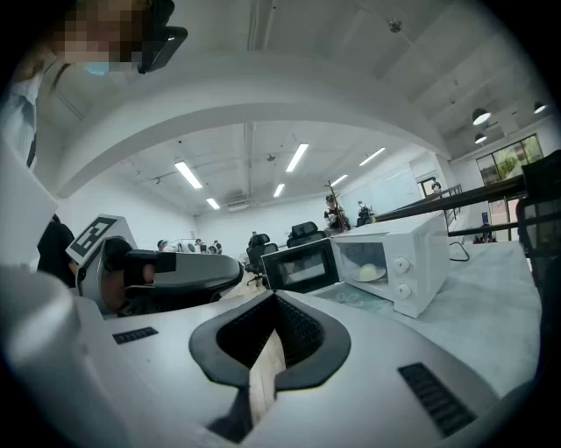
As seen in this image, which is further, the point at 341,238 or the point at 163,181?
the point at 163,181

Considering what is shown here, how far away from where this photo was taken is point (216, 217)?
538.8 centimetres

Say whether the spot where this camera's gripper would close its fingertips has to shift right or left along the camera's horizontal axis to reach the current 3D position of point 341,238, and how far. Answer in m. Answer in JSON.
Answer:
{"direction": "right", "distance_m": 0.291}

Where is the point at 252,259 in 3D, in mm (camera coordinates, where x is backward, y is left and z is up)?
(-2600, 538, -699)

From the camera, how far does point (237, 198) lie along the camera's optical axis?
17.737 ft

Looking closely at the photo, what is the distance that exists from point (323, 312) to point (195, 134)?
10.726 ft

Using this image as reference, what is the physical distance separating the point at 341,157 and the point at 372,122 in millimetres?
3273

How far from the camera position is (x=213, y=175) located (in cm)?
361.7

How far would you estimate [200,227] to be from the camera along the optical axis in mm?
5267

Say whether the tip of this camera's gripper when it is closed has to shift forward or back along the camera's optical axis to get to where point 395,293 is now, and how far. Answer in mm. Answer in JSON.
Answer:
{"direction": "forward", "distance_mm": 205}

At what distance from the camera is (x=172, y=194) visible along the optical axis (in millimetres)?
3543

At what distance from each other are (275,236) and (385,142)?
532.2cm

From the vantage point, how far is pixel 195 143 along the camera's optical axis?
2328 millimetres

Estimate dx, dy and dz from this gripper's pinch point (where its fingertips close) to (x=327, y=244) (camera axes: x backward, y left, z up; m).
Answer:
(-0.543, -0.250, -0.048)

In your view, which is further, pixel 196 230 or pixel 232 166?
pixel 196 230

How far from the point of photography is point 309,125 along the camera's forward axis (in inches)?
108.90

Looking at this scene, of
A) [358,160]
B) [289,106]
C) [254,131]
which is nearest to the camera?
[289,106]

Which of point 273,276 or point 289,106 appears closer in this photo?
point 273,276

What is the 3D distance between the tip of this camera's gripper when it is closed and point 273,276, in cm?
58.5

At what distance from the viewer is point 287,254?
0.650m

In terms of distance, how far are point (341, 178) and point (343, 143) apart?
1.829 metres

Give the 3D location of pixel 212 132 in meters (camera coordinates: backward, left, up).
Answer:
(-2.244, 1.382, 1.910)

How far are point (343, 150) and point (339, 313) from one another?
16.509 ft

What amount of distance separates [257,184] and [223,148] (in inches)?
86.95

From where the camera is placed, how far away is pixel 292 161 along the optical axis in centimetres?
333.0

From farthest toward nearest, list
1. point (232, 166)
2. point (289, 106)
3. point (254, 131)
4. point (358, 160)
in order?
point (358, 160)
point (232, 166)
point (254, 131)
point (289, 106)

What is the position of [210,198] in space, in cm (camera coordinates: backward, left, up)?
(-465.2, 260.3, 101.3)
